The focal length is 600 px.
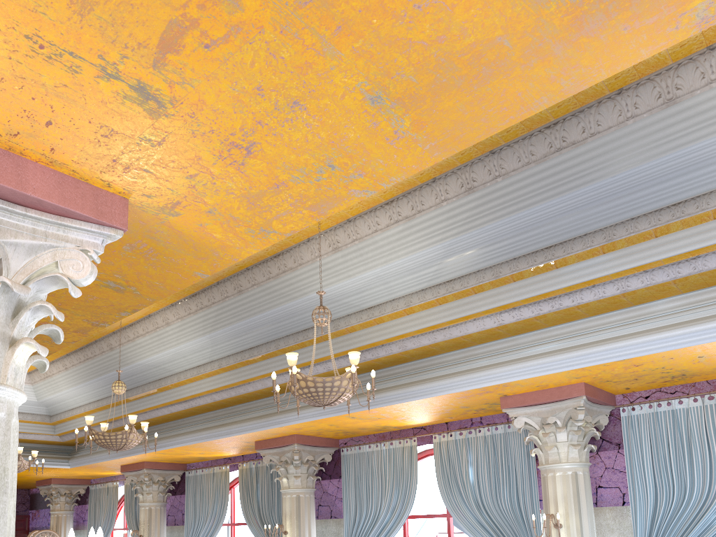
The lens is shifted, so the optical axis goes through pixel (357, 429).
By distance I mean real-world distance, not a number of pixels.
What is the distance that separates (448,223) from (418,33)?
4047mm

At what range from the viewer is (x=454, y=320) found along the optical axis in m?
6.51

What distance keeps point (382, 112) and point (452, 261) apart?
4.12m

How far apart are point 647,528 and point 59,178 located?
689 centimetres

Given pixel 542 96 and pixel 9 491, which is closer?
pixel 542 96

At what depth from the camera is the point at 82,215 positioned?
2.53 metres

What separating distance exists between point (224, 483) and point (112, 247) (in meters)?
9.78

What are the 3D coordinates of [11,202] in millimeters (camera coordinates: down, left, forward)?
(-916, 1397, 2415)

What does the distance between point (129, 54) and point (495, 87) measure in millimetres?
1213

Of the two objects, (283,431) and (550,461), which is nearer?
(550,461)

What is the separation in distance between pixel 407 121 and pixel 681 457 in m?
6.08

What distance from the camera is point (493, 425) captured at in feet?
28.1

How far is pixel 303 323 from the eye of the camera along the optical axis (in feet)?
25.3

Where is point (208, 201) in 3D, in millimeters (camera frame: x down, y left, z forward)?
(-1044, 685, 2736)

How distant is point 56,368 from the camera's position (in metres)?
11.2

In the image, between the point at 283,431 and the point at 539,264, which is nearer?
the point at 539,264

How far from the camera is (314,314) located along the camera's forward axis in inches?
227

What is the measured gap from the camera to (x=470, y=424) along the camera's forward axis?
893 cm

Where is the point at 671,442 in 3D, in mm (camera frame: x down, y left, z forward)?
(149, -3662, 6993)

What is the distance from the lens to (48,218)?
2.49m

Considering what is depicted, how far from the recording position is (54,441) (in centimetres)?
1333

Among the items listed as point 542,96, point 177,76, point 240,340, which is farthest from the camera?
point 240,340

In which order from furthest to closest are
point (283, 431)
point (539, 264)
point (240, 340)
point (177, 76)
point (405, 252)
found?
point (283, 431) → point (240, 340) → point (405, 252) → point (539, 264) → point (177, 76)
